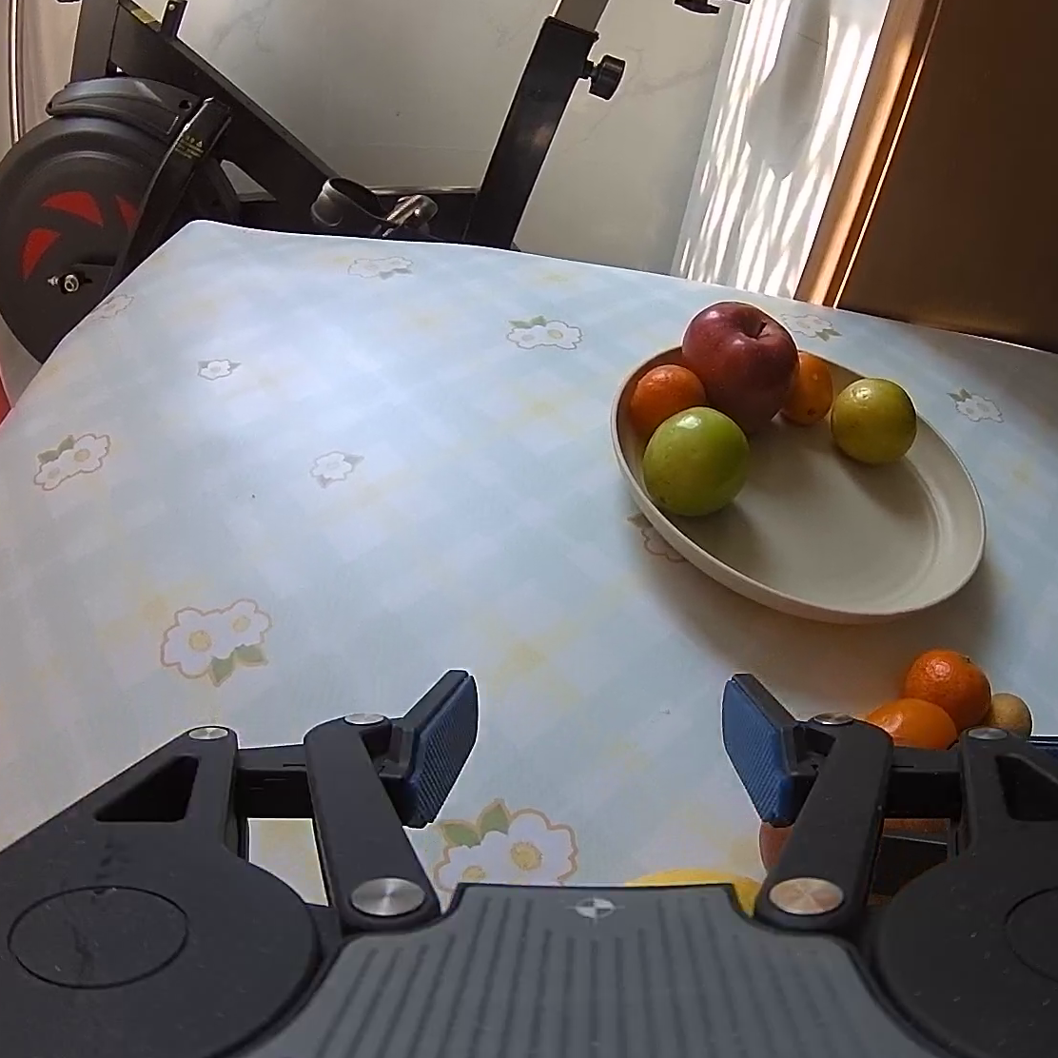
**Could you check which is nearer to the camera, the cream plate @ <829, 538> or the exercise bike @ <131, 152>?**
The cream plate.

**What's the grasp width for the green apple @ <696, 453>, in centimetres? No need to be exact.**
5cm.

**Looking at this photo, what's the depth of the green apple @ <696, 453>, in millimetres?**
294mm.

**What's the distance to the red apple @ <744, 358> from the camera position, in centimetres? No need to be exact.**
33cm.

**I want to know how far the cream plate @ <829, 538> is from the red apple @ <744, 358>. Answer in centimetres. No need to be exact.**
10cm.

